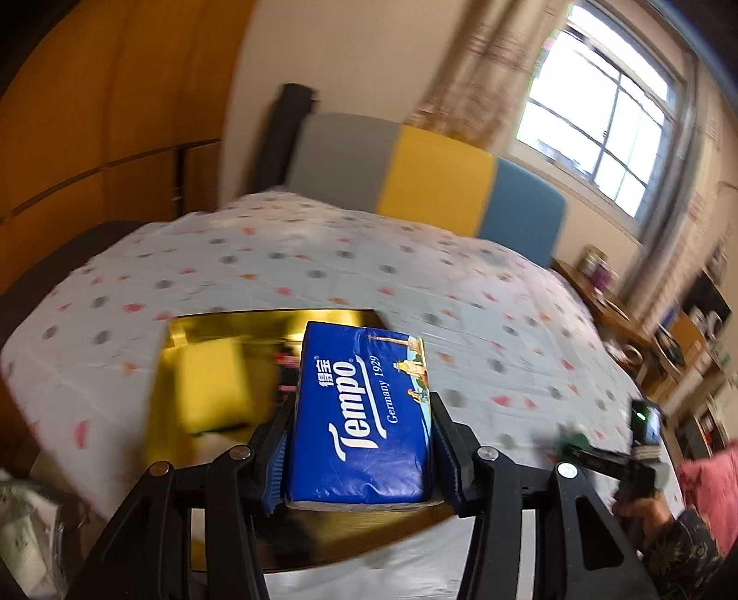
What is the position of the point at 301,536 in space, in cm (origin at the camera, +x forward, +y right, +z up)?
(19.3, -5.3, -18.8)

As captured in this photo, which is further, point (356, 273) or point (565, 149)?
point (565, 149)

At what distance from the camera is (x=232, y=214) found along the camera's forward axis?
2.338 feet

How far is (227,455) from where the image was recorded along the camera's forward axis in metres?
0.07

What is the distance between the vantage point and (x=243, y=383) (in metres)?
0.27

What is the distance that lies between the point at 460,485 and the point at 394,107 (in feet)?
4.52

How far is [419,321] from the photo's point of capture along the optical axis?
0.49 meters

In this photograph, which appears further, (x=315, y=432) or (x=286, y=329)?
(x=286, y=329)

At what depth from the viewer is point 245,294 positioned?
1.424 feet

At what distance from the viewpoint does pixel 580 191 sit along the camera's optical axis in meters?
1.08

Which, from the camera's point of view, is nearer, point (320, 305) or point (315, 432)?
point (315, 432)

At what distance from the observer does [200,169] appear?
1050 mm

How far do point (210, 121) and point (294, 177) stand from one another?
60.2 cm

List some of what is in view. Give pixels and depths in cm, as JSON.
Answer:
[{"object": "blue Tempo tissue pack", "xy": [362, 411], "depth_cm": 9.6}, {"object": "gold tray", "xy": [258, 323], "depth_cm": 34.6}, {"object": "yellow sponge", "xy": [210, 383], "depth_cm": 25.8}]

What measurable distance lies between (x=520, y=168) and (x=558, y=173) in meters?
0.45

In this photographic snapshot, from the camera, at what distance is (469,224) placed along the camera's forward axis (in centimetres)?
98.2

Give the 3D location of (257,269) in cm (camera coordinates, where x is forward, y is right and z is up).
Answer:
(50.0, -19.7, 9.9)

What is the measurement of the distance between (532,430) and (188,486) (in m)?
0.44
